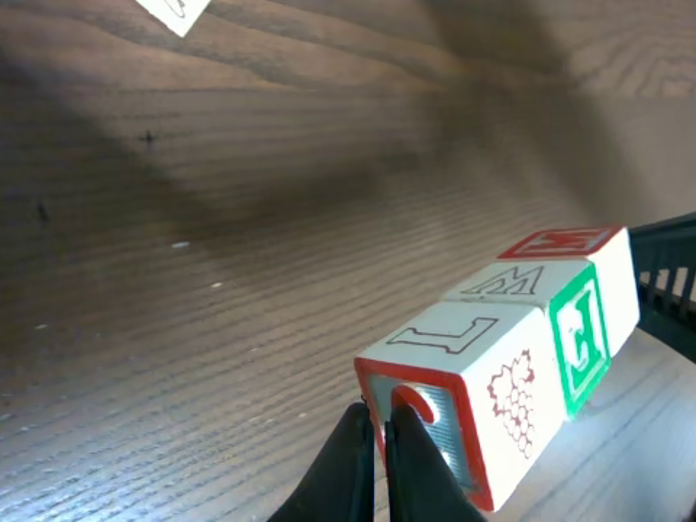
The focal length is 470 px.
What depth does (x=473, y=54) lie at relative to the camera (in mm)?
269

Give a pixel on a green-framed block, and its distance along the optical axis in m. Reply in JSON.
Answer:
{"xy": [574, 326], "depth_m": 0.106}

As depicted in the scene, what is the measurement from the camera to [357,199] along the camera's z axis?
206mm

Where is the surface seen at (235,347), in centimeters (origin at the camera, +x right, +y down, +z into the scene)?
(-3.8, 3.0, 16.6)

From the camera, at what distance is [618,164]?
1.253 feet

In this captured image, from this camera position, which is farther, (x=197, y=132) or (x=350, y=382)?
(x=350, y=382)

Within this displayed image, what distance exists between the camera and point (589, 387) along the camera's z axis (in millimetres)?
108

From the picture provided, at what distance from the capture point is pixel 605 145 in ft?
1.211

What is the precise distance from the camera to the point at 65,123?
0.142m

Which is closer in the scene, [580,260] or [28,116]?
[580,260]

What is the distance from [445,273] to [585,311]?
0.126 meters

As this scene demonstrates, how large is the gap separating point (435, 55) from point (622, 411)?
291 millimetres

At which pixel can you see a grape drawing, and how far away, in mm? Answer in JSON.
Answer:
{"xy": [512, 400], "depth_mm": 89}

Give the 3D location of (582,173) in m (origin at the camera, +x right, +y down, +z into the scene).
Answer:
(0.175, -0.066, 0.339)

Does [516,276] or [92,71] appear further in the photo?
[92,71]

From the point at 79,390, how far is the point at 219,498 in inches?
2.24

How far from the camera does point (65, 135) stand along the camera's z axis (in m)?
0.142

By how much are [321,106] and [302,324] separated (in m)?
0.091

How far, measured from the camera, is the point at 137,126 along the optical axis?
0.154 m
